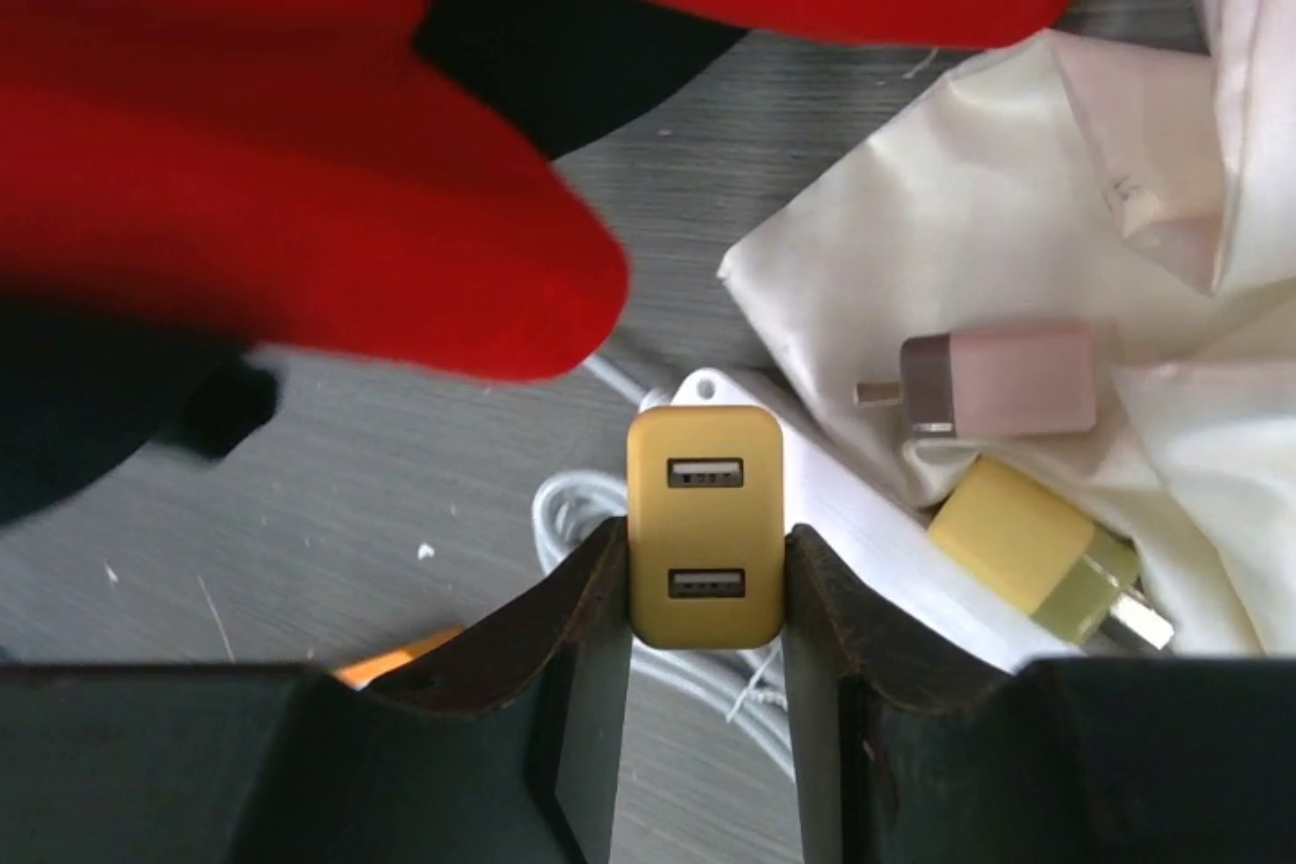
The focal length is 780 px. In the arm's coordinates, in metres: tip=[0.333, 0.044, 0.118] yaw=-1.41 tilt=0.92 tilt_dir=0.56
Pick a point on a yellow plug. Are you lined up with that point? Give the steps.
Yellow plug: at (701, 450)
Where the gripper would land if lowered straight down: (831, 493)
Error right in the image ≈ 0.011 m (measured parallel to the ground, though from here the point appears left of the landing spot)
Error up in the image ≈ 0.017 m
Image right, in the arm's axes = (cos(yaw), sin(yaw)) = (cos(-1.41), sin(-1.41)) = (0.160, -0.987)
Image up, in the arm's axes = (-sin(yaw), cos(yaw)) = (0.987, 0.160)
Move = error right × image right + error up × image up = 0.011 × (0.160, -0.987) + 0.017 × (0.987, 0.160) = (0.019, -0.008) m
Target = tip + move = (0.333, 0.044) + (0.019, -0.008) = (0.352, 0.036) m
Length of the move = √(0.019² + (-0.008)²) = 0.021 m
Lined up (within 0.02 m)? 0.021 ≥ 0.02, so no
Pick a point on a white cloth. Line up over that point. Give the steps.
White cloth: at (1232, 206)
Where the gripper would land if lowered straight down: (831, 493)
Error right in the image ≈ 0.086 m
Error up in the image ≈ 0.057 m
Image right, in the arm's axes = (cos(yaw), sin(yaw)) = (cos(-1.41), sin(-1.41)) = (0.160, -0.987)
Image up, in the arm's axes = (-sin(yaw), cos(yaw)) = (0.987, 0.160)
Move = error right × image right + error up × image up = 0.086 × (0.160, -0.987) + 0.057 × (0.987, 0.160) = (0.070, -0.076) m
Target = tip + move = (0.333, 0.044) + (0.070, -0.076) = (0.403, -0.032) m
Length of the move = √(0.070² + (-0.076)²) = 0.103 m
Already lined up (within 0.02 m)? 0.103 ≥ 0.02, so no
